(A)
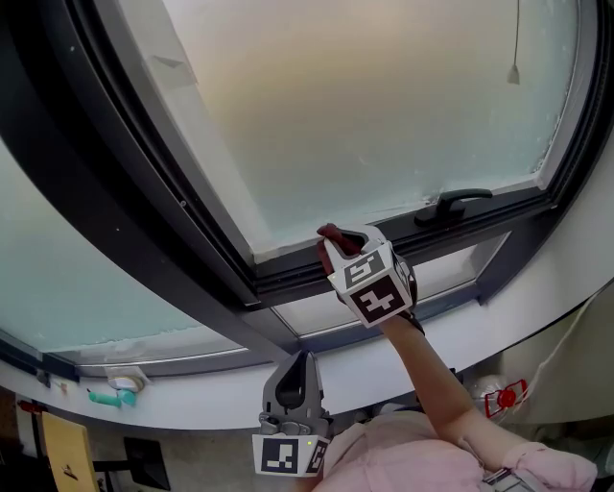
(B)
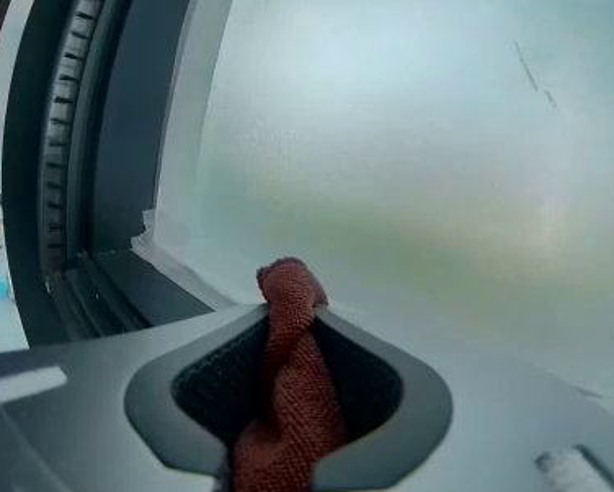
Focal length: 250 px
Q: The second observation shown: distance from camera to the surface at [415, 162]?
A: Roughly 96 mm
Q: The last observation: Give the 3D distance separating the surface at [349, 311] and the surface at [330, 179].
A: Roughly 66 mm
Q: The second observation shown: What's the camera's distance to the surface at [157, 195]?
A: Roughly 181 mm
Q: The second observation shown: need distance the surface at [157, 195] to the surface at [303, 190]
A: Roughly 135 mm
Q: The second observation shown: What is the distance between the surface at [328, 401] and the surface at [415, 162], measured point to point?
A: Roughly 101 mm
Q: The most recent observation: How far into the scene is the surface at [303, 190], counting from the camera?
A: Roughly 123 mm
